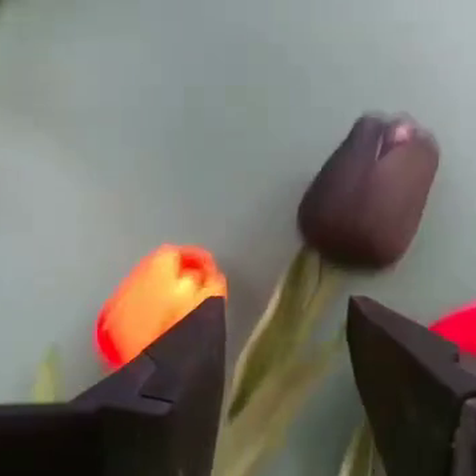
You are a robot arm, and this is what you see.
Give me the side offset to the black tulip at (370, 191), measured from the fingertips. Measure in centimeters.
right by 1.7

